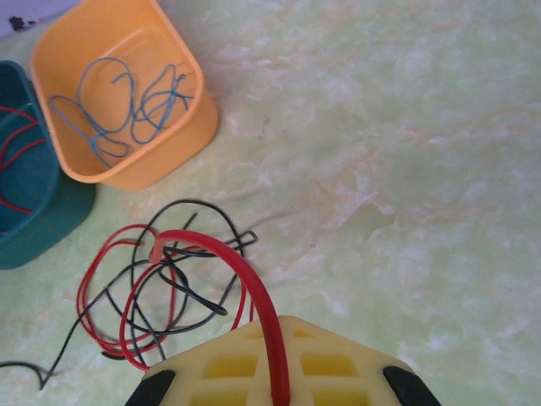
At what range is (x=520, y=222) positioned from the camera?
0.836 feet

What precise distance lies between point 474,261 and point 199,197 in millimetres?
254

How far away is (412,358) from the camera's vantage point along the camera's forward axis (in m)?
0.247

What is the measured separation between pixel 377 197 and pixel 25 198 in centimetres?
41.0

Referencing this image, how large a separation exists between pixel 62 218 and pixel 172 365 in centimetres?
33.4

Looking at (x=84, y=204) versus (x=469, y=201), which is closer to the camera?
(x=469, y=201)

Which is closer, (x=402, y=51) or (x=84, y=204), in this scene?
(x=402, y=51)

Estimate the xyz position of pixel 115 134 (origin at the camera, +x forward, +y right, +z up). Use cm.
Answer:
(39.2, -18.9, 8.3)

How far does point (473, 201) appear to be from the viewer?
268 millimetres

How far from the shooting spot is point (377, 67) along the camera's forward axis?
33.0 centimetres

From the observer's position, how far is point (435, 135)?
29.3cm

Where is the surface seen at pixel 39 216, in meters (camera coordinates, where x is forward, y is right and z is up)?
(0.308, -0.221, -0.012)

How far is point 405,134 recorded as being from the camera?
0.988 ft

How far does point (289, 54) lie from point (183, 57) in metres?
0.133

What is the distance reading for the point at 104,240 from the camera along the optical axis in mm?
355

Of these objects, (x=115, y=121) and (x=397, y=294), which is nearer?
(x=397, y=294)

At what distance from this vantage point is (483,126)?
0.934ft
